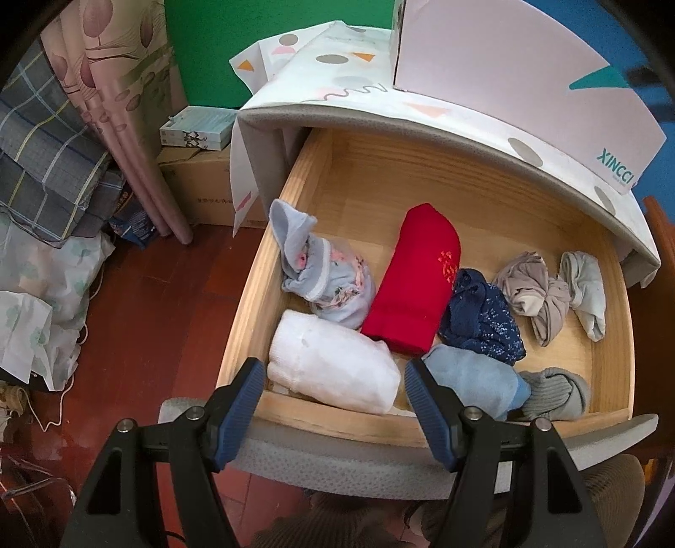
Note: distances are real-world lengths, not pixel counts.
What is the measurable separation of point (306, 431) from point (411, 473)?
0.202 ft

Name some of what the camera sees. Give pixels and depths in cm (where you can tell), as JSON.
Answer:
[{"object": "wooden drawer", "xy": [261, 303], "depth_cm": 15.5}, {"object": "white roll", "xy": [333, 362], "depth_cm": 16.3}, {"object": "white box", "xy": [506, 80]}]

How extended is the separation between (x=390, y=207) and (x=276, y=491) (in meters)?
0.54

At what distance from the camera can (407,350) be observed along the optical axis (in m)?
0.19

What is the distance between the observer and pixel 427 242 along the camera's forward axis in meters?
0.20

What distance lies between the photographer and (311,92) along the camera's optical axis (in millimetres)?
140

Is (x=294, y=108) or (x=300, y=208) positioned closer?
(x=294, y=108)

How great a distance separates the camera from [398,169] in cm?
28.5

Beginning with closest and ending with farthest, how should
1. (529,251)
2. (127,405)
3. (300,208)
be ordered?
(300,208) → (529,251) → (127,405)

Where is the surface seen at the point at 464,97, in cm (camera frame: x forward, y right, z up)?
(13.8, 10.0, 14.8)

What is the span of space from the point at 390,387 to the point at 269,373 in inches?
3.32

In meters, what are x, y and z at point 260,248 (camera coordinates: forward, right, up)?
(0.166, -0.049, 0.027)

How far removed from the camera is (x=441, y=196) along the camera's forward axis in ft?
0.92

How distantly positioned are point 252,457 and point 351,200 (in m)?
0.26

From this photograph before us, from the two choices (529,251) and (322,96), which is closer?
(322,96)

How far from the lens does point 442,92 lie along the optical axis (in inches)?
5.53

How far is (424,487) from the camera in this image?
0.08m

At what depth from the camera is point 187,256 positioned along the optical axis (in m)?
0.60
